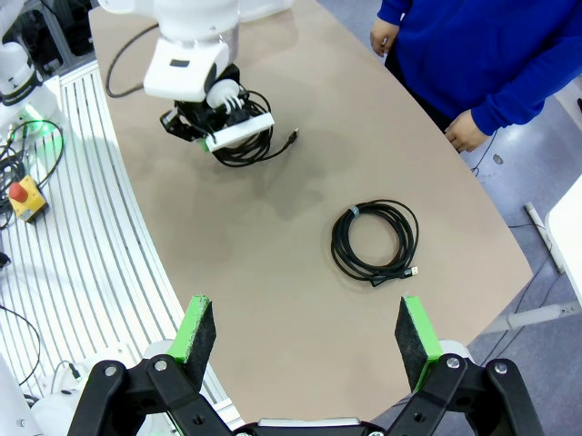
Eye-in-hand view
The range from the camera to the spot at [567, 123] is 2.115 meters.
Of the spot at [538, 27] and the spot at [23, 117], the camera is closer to the spot at [538, 27].
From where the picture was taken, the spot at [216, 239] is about 0.497 meters away.
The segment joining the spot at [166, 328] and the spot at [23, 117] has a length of 0.673 meters.
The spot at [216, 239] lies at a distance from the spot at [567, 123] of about 3.226 meters.
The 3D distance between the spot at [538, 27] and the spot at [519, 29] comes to 0.044 meters.
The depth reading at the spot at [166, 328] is 0.572 meters.
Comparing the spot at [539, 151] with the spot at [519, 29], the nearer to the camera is the spot at [519, 29].
